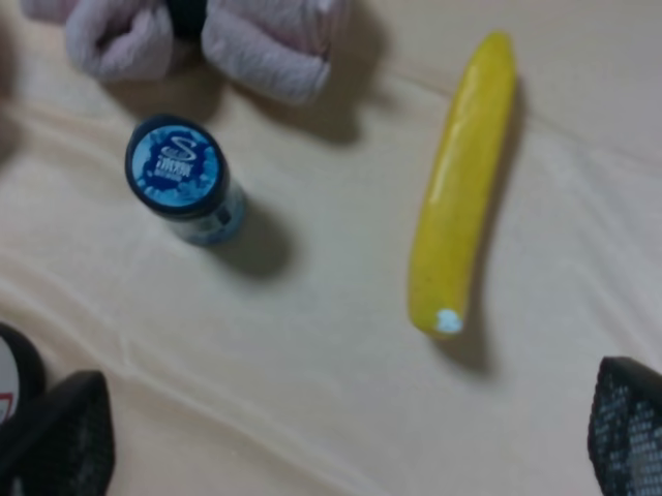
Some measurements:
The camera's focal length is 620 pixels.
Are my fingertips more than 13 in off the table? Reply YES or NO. NO
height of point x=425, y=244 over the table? Its height is 1.5 in.
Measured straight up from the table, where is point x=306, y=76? Its height is 2.3 in.
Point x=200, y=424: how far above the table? It's 0.0 in up.
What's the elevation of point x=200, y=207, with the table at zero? Its height is 3.0 in.
